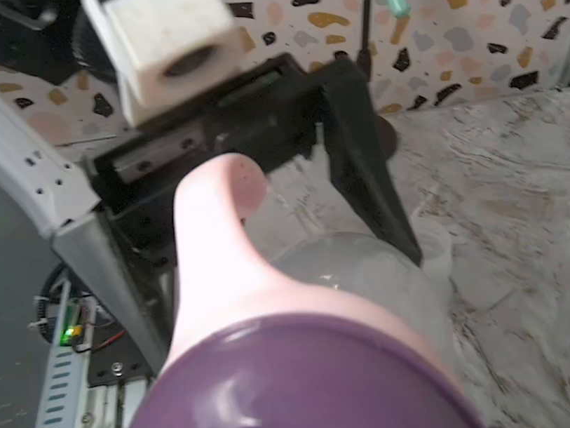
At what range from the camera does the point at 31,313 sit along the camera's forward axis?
1.921 feet

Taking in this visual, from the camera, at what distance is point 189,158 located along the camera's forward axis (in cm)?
18.9

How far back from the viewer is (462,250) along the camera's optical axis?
1.964ft

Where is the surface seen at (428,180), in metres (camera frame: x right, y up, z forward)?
(0.212, 0.047, 0.677)

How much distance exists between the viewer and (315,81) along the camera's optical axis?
0.188 m

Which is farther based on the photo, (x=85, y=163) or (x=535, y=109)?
(x=535, y=109)

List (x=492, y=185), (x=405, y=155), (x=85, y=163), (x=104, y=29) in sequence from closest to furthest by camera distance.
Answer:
1. (x=104, y=29)
2. (x=85, y=163)
3. (x=492, y=185)
4. (x=405, y=155)

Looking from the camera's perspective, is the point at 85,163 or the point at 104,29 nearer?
the point at 104,29

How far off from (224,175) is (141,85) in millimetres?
31

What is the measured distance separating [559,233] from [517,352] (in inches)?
7.26

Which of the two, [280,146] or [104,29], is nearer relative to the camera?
[104,29]

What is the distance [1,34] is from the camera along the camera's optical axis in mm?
250

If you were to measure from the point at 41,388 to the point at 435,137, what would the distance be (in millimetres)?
611

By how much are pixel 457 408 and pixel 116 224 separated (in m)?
0.150

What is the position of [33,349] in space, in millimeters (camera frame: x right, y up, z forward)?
(-283, -140, 558)

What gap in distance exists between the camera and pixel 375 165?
18.2cm

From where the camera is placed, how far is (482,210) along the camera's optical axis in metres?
0.635

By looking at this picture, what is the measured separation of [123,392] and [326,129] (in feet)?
1.420

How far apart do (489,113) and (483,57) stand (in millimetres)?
110

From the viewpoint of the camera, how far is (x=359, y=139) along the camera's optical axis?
18.4 cm

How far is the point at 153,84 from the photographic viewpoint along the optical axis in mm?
125

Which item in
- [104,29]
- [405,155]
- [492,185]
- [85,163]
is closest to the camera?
[104,29]

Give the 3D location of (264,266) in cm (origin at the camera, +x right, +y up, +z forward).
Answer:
(-0.4, -1.0, 10.1)
